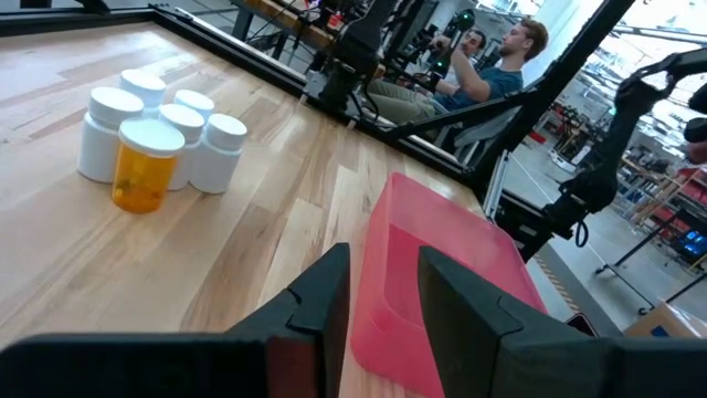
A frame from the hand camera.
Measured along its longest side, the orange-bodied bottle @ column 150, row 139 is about 7.6 centimetres.
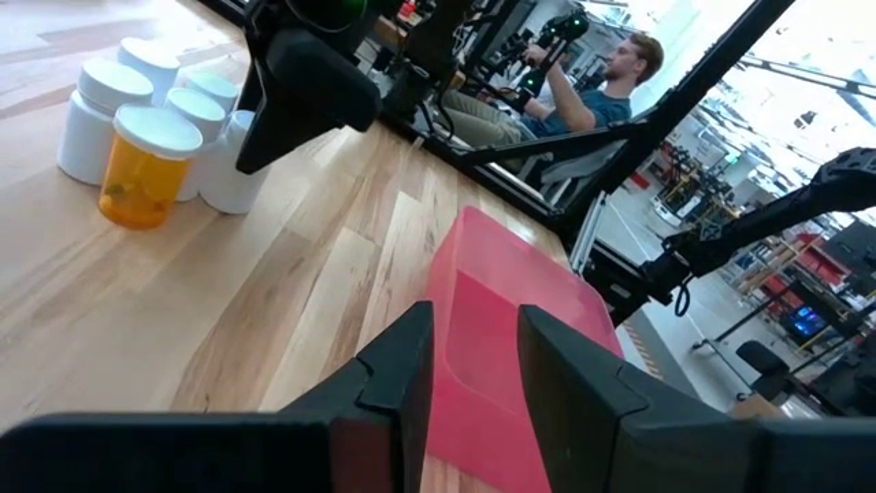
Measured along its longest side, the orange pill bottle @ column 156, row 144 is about 7.8 centimetres.
